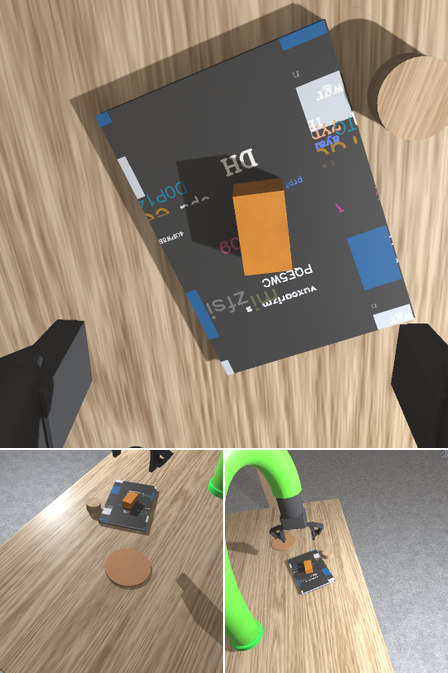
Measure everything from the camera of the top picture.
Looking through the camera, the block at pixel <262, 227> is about 243 mm away.
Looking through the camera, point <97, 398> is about 333 mm away.
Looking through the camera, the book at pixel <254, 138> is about 245 mm away.
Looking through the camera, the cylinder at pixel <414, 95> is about 223 mm away.
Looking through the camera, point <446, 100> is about 223 mm away.
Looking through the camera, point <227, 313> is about 289 mm away.
